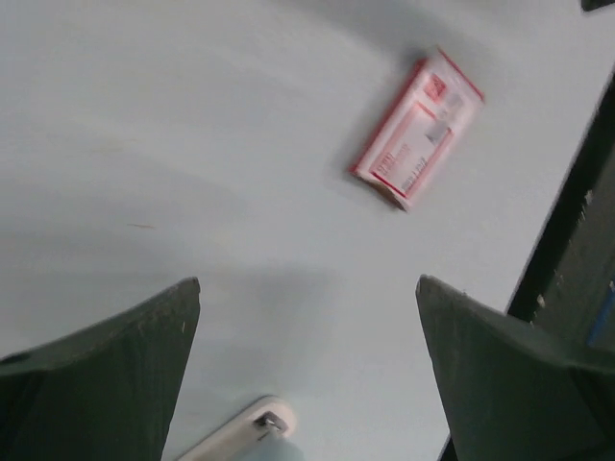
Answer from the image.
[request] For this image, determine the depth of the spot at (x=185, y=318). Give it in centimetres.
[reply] 13.1 centimetres
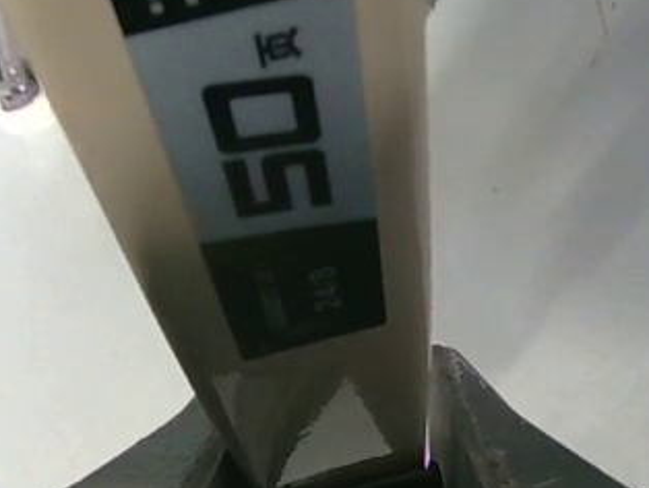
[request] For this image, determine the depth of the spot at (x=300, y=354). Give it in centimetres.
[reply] 8.9 centimetres
